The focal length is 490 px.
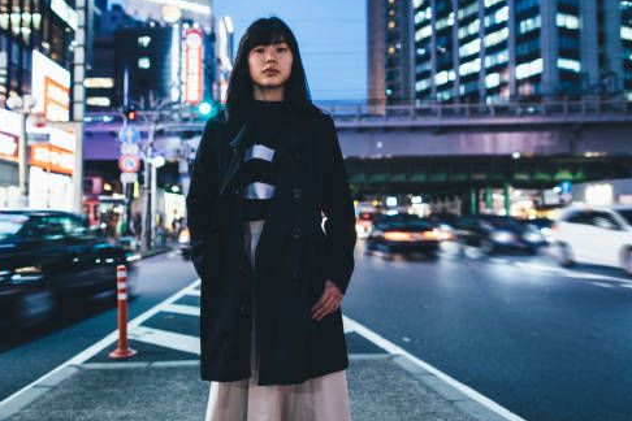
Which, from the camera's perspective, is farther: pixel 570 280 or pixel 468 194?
pixel 468 194

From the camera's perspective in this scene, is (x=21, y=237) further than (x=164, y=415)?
Yes

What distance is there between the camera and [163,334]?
5.86 metres

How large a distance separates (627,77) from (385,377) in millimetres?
92994

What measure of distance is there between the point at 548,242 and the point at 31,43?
28.2m

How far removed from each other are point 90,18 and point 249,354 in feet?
45.8

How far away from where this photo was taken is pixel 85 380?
158 inches

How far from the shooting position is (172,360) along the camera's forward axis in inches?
185

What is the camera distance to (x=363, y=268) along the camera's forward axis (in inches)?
545

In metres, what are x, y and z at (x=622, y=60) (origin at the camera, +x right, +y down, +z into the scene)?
(47.19, -23.31, 77.69)

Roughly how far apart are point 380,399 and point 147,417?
1656mm

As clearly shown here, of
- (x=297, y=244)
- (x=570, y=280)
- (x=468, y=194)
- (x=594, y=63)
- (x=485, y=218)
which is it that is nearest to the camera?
(x=297, y=244)

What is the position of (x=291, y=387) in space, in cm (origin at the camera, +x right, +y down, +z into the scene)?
(-9, 66, 185)

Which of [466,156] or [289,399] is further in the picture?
[466,156]

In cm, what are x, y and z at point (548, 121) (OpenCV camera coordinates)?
(1347, -522, 2914)

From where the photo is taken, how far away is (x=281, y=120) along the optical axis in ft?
6.24

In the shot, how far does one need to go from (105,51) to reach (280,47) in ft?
279

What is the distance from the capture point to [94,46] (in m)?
75.1

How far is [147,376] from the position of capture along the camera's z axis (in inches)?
165

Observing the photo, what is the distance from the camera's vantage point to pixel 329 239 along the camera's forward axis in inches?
72.9

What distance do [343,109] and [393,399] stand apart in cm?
2690

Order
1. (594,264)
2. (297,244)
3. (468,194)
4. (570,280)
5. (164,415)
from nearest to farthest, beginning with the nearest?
(297,244)
(164,415)
(570,280)
(594,264)
(468,194)

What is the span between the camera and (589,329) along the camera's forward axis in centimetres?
617
